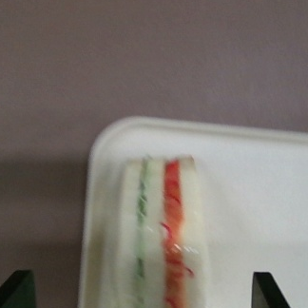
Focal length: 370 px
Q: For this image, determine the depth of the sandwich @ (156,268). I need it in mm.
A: 202 millimetres.
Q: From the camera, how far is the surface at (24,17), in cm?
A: 26.0 centimetres.
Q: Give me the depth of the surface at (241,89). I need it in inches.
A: 10.3 inches.
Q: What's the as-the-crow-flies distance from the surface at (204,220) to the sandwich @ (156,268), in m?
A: 0.072 metres.
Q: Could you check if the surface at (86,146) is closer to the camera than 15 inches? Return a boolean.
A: True
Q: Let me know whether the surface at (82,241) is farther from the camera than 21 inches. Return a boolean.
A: False
